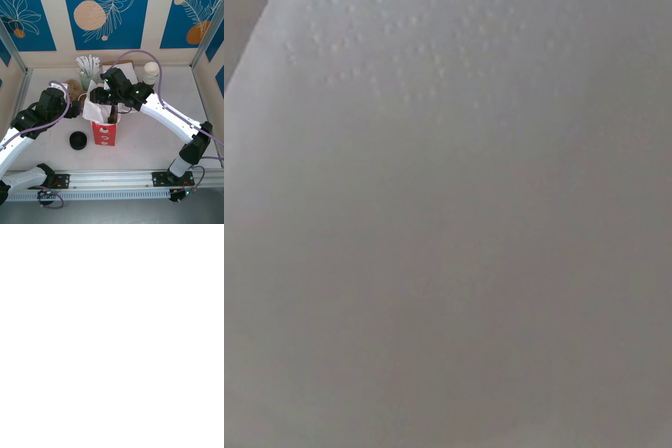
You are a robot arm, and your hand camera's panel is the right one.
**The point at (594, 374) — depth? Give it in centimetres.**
13.7

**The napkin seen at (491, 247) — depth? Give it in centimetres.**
12.1

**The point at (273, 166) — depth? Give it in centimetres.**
10.5

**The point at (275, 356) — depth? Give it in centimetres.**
11.0

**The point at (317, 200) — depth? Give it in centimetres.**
10.8

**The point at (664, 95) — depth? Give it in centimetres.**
12.9

